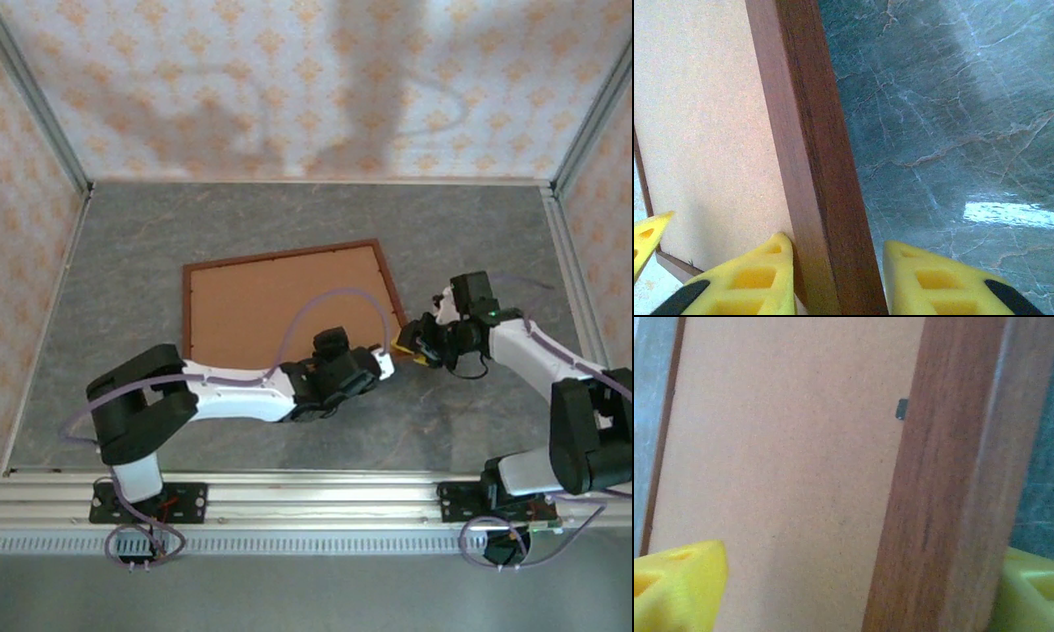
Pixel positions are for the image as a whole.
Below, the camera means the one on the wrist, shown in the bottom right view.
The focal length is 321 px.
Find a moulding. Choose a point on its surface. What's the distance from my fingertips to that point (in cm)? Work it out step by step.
Where the fingertips would meet: pixel (838, 555), depth ≈ 9.4 cm
Moulding: pixel (960, 445), depth ≈ 5.9 cm
Ahead = object depth - fingertip depth = 5.9 - 9.4 = -3.5 cm
Right of the fingertips ≈ 2.2 cm
Down from the fingertips ≈ -3.3 cm
Straight-line distance = sqrt(ahead^2 + right^2 + down^2) = sqrt((-3.5)^2 + 2.2^2 + (-3.3)^2) = 5.3 cm
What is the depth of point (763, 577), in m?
0.14
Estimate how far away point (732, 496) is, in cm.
17.9
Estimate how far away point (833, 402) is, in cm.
11.9
